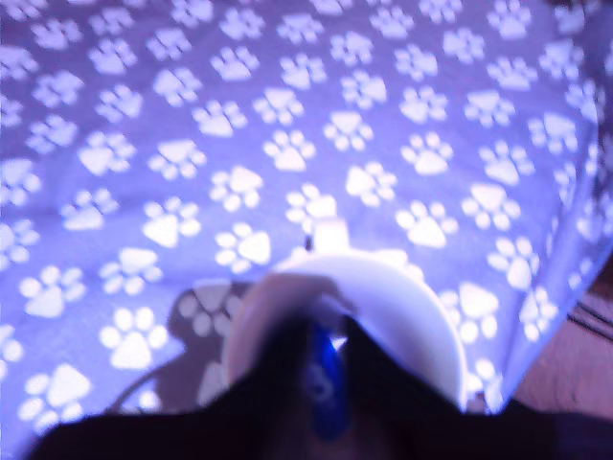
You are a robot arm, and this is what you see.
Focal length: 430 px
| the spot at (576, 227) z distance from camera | 11.3 inches |
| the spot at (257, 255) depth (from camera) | 9.7 inches |
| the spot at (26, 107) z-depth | 11.6 inches |
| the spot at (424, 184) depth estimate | 10.7 inches |
